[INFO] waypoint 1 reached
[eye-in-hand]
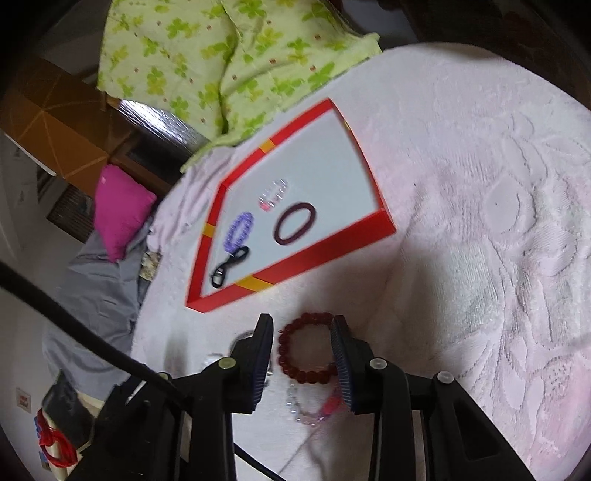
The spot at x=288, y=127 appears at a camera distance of 0.331 meters.
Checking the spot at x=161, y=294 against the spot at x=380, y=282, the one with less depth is the spot at x=380, y=282.
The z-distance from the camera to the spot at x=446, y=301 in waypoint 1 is 0.116 meters.
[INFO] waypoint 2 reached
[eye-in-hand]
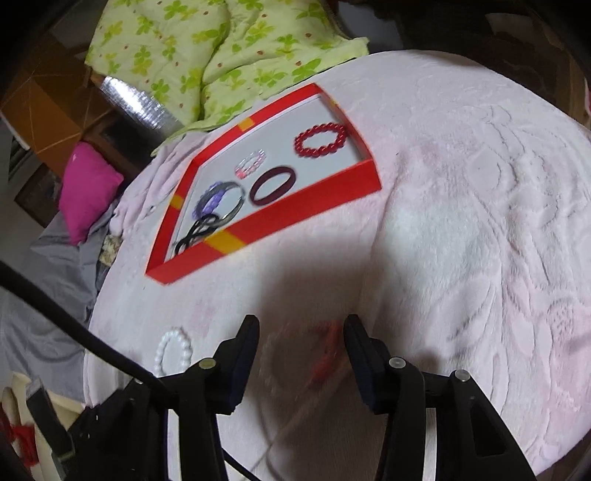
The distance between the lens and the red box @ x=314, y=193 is 0.156 meters.
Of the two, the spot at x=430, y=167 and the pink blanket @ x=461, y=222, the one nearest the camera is the pink blanket @ x=461, y=222.
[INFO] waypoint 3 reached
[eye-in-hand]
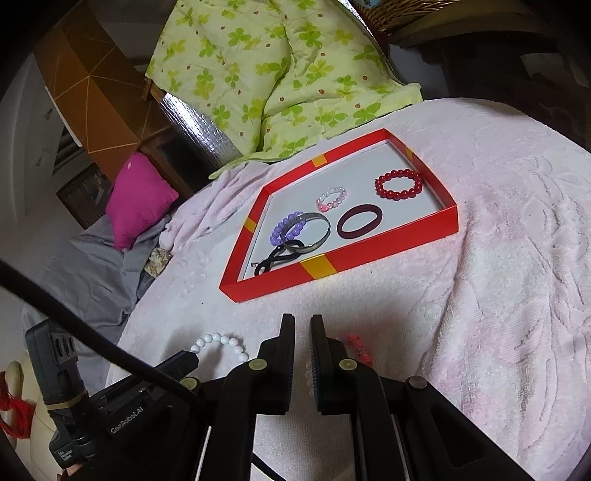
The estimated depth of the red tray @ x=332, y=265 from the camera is 0.208 meters.
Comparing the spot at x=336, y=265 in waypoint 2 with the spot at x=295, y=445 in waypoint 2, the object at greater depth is the spot at x=336, y=265 in waypoint 2.
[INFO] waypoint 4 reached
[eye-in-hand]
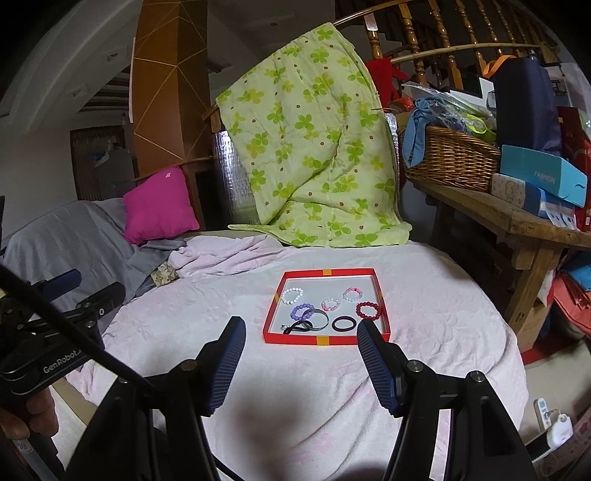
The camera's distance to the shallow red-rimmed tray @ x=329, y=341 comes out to 0.432 meters.
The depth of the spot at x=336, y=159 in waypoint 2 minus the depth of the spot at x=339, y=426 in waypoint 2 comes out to 0.098 meters.
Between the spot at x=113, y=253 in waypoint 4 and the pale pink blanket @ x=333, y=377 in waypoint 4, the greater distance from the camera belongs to the spot at x=113, y=253 in waypoint 4.
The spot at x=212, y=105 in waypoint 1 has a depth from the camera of 0.669 meters.
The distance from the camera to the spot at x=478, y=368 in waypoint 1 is 0.085 meters.
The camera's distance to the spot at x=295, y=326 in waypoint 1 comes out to 0.178 meters.
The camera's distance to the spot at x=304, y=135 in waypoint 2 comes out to 0.234 meters.
